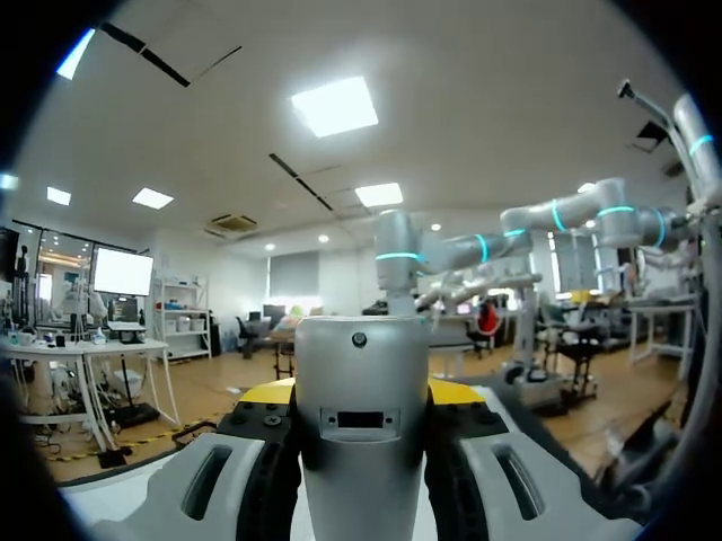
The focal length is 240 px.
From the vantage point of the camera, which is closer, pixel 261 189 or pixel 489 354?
pixel 261 189

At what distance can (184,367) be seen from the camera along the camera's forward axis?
293.7 centimetres

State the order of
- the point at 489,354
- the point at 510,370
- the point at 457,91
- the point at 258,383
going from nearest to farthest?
the point at 457,91 < the point at 510,370 < the point at 258,383 < the point at 489,354

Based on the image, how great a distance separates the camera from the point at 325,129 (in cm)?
183.2

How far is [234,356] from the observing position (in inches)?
170.35

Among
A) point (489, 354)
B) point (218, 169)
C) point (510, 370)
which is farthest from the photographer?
point (489, 354)

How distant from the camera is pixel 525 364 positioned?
6.018 ft

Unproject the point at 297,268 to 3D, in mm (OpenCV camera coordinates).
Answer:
(-1628, -234, 5468)

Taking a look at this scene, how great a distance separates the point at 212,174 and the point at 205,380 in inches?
108.49

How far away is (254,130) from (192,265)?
3.663 meters

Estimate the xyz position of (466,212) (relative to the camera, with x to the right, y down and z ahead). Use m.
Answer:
(1.782, -1.185, 3.895)

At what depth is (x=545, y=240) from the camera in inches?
165.08

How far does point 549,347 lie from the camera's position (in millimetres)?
1991

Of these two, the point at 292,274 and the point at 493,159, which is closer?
the point at 493,159

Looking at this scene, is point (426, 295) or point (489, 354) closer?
point (426, 295)

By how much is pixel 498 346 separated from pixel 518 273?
10.283ft

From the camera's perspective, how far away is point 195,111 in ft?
4.161

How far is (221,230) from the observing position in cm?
410.2

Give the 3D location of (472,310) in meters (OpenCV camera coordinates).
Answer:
(2.321, 0.700, 4.879)

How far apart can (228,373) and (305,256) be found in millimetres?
3220

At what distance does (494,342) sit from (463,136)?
3871 millimetres

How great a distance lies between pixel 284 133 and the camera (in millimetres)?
1902

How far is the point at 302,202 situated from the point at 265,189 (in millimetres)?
686
